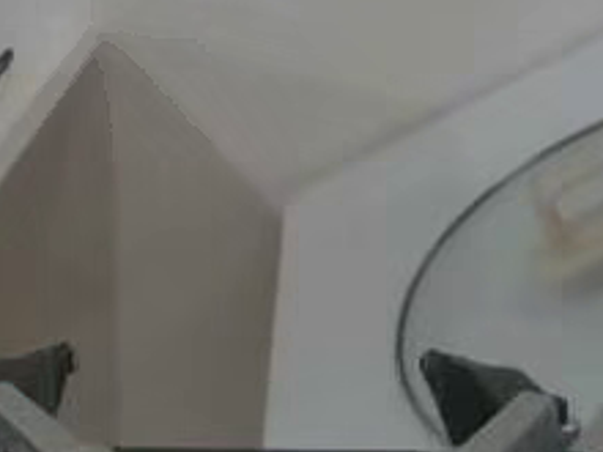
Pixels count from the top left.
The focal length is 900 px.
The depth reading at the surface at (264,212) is 76.8 centimeters.
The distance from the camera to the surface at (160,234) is 78.3 centimeters.
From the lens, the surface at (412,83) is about 70.6 centimeters away.
